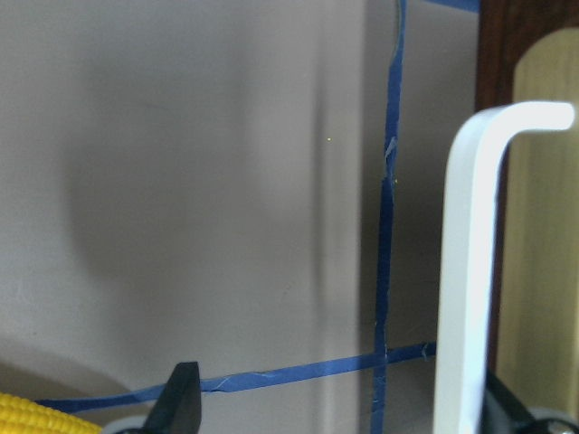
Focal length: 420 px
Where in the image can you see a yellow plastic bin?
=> I'd need a view that shows the yellow plastic bin, and this one doesn't.
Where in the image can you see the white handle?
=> [461, 272]
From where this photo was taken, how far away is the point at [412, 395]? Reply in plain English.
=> The distance from the camera to the point at [412, 395] is 32.6 cm.
